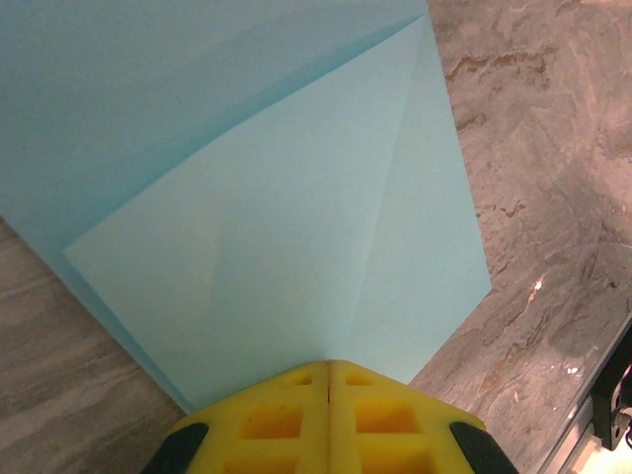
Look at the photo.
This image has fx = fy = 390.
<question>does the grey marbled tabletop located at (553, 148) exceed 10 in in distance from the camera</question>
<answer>Nope.</answer>
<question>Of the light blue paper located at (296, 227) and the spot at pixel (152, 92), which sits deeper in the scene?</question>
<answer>The light blue paper located at (296, 227).</answer>
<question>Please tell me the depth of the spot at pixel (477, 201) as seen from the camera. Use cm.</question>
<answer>About 12.5 cm.</answer>
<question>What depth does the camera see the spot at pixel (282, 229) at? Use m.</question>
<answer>About 0.084 m.</answer>
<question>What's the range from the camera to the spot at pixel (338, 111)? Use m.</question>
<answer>About 0.086 m.</answer>
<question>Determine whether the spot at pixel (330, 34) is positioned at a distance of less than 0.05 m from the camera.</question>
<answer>Nope.</answer>
